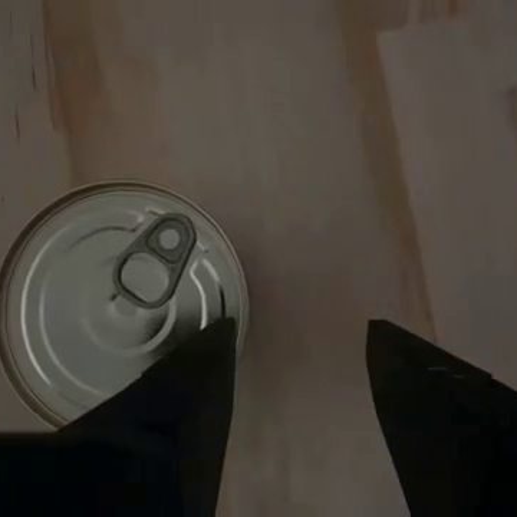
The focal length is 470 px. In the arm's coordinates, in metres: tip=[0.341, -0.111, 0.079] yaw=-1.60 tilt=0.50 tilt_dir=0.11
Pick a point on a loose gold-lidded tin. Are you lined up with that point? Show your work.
Loose gold-lidded tin: at (121, 323)
Spot straight below the gripper: (304, 338)
Error right in the image ~ -0.062 m
Error up in the image ~ 0.005 m
Image right, in the arm's axes = (cos(yaw), sin(yaw)) = (cos(-1.60), sin(-1.60)) = (-0.029, -1.000)
Image up, in the arm's axes = (-sin(yaw), cos(yaw)) = (1.000, -0.029)
Move = error right * image right + error up * image up = -0.062 * (-0.029, -1.000) + 0.005 * (1.000, -0.029) = (0.007, 0.062) m
New position = tip + move = (0.341, -0.111) + (0.007, 0.062) = (0.348, -0.049) m
Distance to move = sqrt(0.007**2 + 0.062**2) = 0.062 m
Lined up (within 0.02 m)? 0.062 >= 0.02, so no
